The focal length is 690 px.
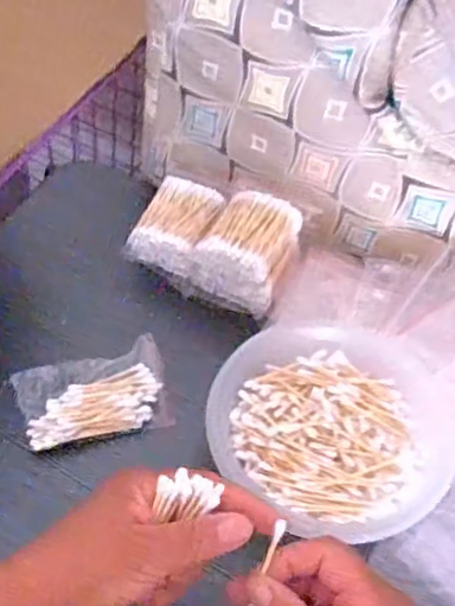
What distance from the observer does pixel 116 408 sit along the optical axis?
522 millimetres

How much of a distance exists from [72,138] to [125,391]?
1.100 ft

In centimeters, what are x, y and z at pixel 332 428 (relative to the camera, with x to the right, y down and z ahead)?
(7.2, 9.1, 49.5)

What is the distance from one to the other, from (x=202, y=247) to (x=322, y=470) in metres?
0.20

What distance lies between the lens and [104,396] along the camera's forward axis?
1.710ft

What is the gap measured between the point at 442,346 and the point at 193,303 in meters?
0.20

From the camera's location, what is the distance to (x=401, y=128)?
0.56m

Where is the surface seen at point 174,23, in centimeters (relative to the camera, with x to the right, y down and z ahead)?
(-4.5, -20.3, 57.0)

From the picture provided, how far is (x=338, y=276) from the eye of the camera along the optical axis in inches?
24.03

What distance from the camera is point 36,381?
52.2 cm

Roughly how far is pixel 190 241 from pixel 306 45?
0.515 feet

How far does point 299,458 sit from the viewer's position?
0.49 metres

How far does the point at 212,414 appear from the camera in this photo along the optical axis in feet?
1.60

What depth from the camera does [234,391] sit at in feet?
1.65

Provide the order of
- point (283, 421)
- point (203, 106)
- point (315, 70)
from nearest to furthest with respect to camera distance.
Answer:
point (283, 421) → point (315, 70) → point (203, 106)

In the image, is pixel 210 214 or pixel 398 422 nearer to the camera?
pixel 398 422

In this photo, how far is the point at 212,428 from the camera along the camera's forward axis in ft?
1.59

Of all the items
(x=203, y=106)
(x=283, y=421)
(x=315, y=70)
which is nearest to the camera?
(x=283, y=421)

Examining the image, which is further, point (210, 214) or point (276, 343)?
point (210, 214)

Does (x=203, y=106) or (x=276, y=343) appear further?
(x=203, y=106)

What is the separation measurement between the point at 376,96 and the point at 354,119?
24 millimetres

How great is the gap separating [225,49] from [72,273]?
0.23 meters

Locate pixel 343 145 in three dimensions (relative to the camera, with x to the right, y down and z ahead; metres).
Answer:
(0.084, -0.114, 0.589)
